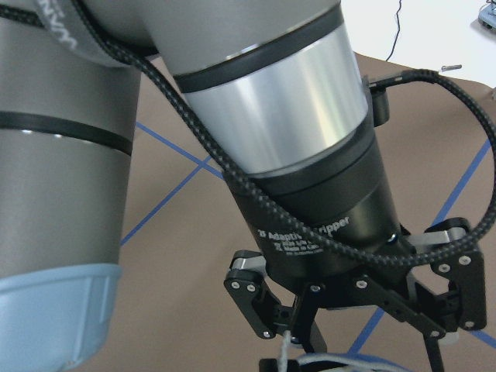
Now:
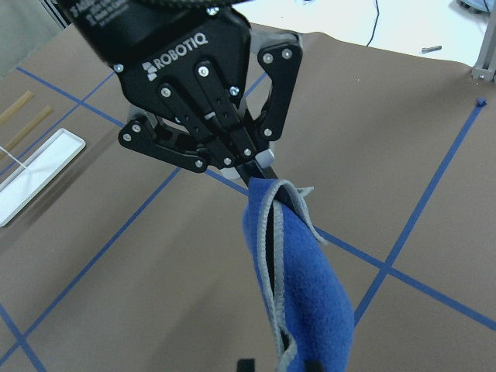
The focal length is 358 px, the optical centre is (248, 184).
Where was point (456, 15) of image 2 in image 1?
[476, 35]
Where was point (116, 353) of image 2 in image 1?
[124, 353]
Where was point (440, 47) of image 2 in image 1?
[460, 66]
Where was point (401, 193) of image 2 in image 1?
[416, 211]
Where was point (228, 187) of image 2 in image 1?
hidden
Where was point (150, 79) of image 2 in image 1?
moved
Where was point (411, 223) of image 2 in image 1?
hidden
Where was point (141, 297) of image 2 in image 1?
[151, 300]
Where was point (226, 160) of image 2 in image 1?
moved
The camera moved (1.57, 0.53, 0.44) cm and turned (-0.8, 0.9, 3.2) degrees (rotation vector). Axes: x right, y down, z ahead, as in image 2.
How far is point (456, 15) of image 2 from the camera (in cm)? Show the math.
Same point in image 1: (476, 35)
Lens distortion: small
With the camera's turn undone = (476, 35) rotated by (0.8, -0.9, -3.2) degrees = (461, 18)
Disparity in x = 461 - 456 = 5 px, too small to triangulate
Estimated depth ≈ 85.6 cm
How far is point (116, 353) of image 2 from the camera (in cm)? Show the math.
Same point in image 1: (124, 353)
Lens distortion: small
With the camera's turn undone = (124, 353) rotated by (0.8, -0.9, -3.2) degrees = (128, 355)
Disparity in x = 128 - 116 = 12 px
Pixels from centre = 128 - 248 = -120 px
Depth = (focal length × move right - pixels from centre × move ahead) / disparity = (358 × 1.57 - (-120) × 0.44) / 12 = (562.06 - (-52.8)) / 12 = 614.86 / 12 = 51.2 cm
